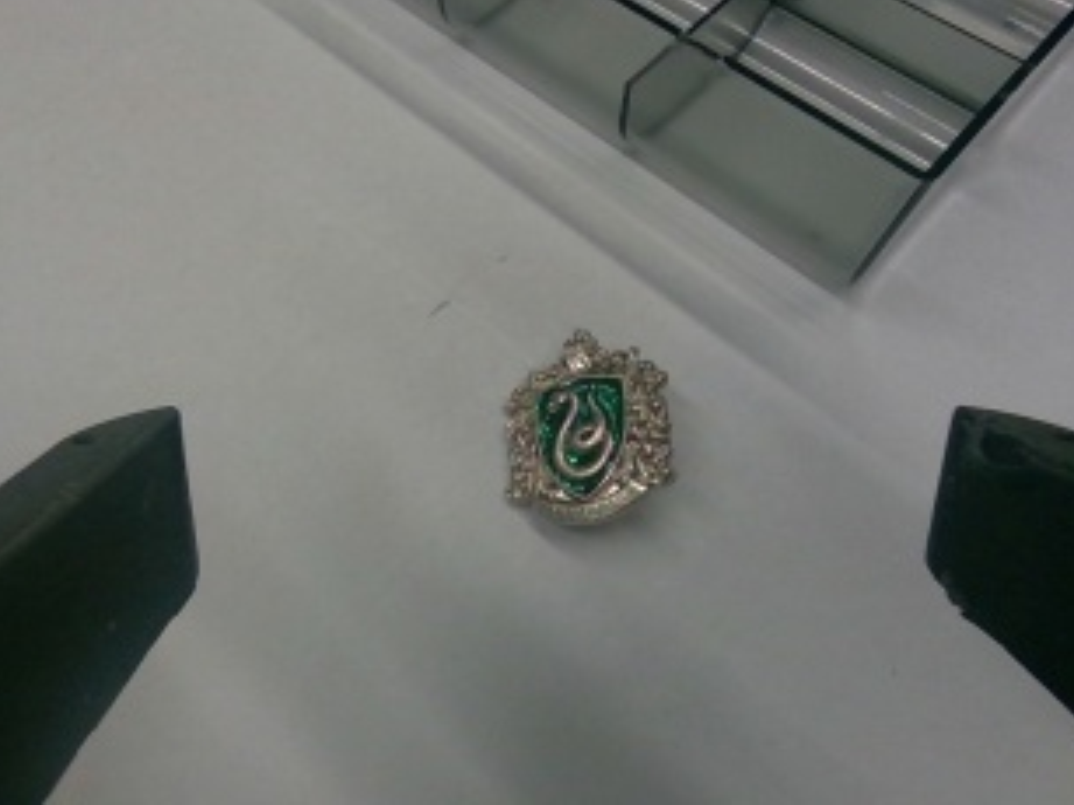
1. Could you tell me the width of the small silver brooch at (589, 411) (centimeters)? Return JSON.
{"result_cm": 3.2}
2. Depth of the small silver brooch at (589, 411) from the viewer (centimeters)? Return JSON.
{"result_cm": 14.8}
